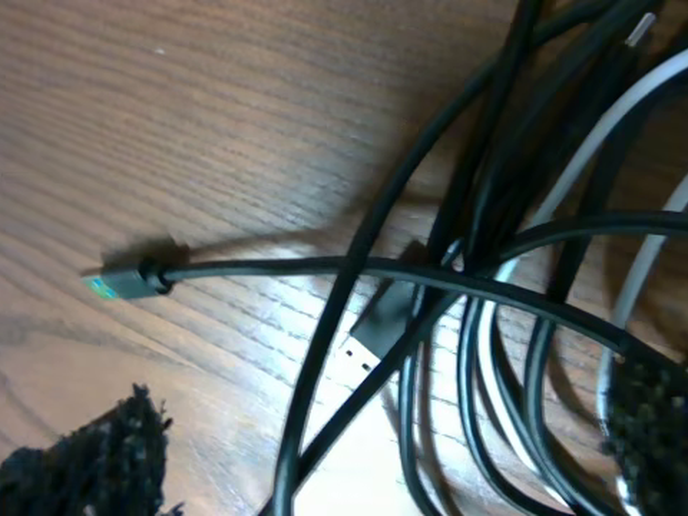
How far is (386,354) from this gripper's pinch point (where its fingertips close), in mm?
35

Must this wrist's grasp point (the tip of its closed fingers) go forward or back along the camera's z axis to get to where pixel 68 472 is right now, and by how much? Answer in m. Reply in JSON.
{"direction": "back", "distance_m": 0.023}

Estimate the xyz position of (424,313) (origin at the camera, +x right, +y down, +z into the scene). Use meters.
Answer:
(0.022, 0.015, 0.123)

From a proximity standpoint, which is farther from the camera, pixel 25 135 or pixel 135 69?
pixel 25 135

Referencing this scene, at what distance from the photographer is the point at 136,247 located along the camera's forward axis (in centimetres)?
15.6

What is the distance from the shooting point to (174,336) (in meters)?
0.16

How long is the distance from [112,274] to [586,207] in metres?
0.14

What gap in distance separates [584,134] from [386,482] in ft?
0.39

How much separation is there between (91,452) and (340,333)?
0.08m

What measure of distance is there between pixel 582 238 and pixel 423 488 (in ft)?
0.30

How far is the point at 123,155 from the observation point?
148 mm

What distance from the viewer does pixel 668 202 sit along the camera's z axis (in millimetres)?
103

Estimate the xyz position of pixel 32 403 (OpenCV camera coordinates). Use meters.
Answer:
(-0.128, 0.060, 0.197)

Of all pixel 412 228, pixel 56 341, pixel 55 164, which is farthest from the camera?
pixel 56 341

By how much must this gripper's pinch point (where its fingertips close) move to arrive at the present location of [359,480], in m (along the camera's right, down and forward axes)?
(0.000, 0.040, 0.059)

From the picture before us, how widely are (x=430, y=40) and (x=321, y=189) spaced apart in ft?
0.15

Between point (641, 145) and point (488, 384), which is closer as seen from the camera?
point (641, 145)

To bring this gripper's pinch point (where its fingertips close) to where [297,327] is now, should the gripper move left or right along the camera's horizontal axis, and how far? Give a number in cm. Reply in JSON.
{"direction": "left", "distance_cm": 1.9}

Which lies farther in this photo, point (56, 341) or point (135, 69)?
point (56, 341)

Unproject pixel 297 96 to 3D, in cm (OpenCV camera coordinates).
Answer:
(-1.2, -4.3, 12.4)

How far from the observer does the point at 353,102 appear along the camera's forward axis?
4.72 inches

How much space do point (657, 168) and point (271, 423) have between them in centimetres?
13.5

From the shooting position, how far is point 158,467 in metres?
0.10

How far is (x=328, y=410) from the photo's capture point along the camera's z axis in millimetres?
150

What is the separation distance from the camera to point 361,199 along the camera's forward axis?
0.13 metres

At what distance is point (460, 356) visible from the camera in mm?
125

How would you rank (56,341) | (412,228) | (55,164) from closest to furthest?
(412,228), (55,164), (56,341)
